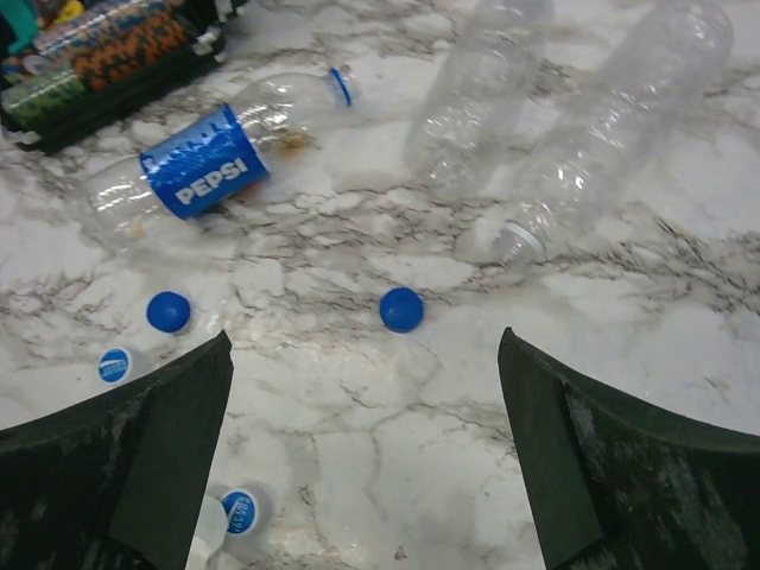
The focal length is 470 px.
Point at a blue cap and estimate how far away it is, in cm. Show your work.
Location: (403, 309)
Edge pixels: (401, 286), (401, 333)
Apparent size = 333 - 286 = 47 px
Physical size ~ 3.2 cm
Depth = focal length * physical size / apparent size = 470 * 3.2 / 47 = 32.0 cm
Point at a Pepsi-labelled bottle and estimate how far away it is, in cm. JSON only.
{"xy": [203, 178], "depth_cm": 33.4}
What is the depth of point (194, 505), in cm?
11.9
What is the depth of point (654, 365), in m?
0.292
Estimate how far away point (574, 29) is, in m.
0.378
